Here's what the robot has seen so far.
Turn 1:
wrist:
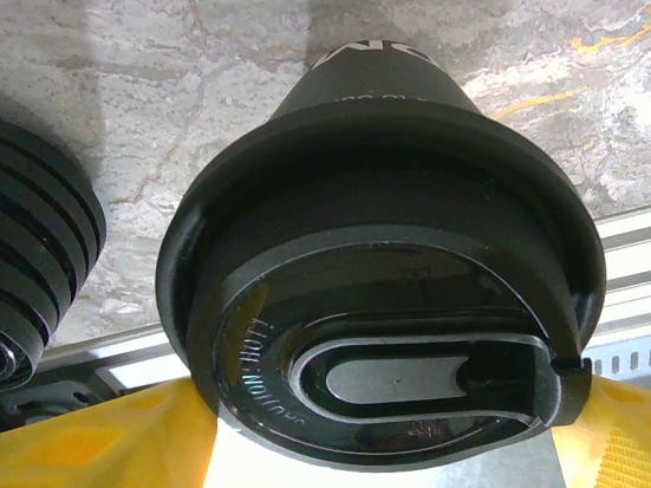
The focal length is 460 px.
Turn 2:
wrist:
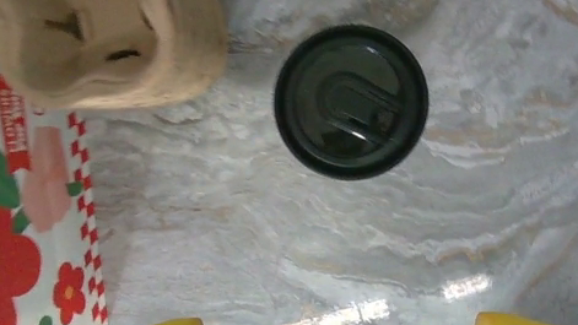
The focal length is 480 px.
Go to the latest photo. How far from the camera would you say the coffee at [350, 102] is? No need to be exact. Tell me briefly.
Roughly 261 mm from the viewpoint.
